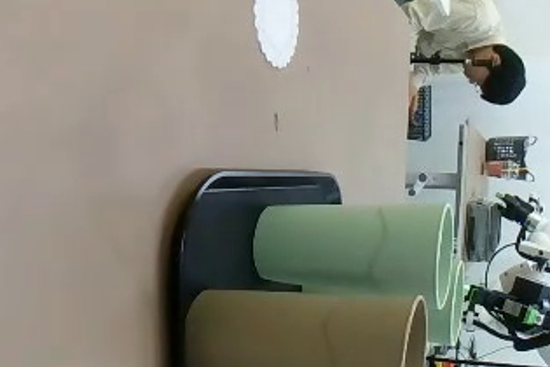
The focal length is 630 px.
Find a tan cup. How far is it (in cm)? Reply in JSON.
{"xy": [341, 352], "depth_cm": 38.5}
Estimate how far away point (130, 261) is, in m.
0.365
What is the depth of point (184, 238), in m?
0.404
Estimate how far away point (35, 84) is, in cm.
27.5
